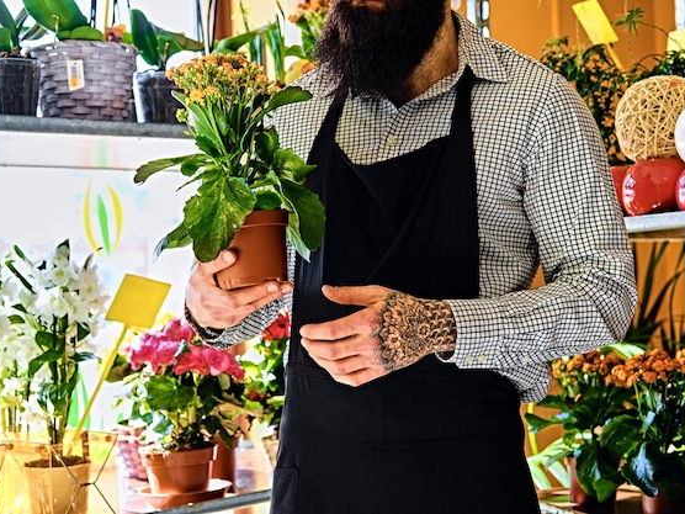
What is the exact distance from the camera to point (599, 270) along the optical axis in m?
1.60

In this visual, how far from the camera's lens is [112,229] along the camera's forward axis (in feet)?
10.0

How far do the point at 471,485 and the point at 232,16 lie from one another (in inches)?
69.0

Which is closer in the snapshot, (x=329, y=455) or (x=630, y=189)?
(x=329, y=455)

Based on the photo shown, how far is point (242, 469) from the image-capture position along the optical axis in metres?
2.45

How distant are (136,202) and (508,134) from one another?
5.41 feet

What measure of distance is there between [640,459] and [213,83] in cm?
121

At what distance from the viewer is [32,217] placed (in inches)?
114

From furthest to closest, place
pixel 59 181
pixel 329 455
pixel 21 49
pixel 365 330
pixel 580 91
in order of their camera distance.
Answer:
1. pixel 59 181
2. pixel 580 91
3. pixel 21 49
4. pixel 329 455
5. pixel 365 330

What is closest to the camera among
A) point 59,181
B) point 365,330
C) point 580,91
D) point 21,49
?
point 365,330

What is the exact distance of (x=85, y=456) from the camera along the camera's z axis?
1955 millimetres

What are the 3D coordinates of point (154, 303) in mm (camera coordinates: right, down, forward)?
(-366, 91, 2031)

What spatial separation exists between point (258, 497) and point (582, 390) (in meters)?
0.78

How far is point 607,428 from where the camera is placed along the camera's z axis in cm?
224

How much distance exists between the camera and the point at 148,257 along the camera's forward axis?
10.3 ft

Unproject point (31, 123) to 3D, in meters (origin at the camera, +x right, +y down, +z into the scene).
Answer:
(-0.57, -0.24, 1.90)

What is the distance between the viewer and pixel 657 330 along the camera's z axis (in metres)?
4.05

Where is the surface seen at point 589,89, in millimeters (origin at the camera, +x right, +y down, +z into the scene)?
(579, -393, 2452)

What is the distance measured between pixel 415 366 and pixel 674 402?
737 mm

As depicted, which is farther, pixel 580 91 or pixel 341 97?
pixel 580 91

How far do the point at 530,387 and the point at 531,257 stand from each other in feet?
0.72

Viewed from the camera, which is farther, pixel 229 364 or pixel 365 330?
pixel 229 364

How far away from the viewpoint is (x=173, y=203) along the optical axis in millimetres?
3165
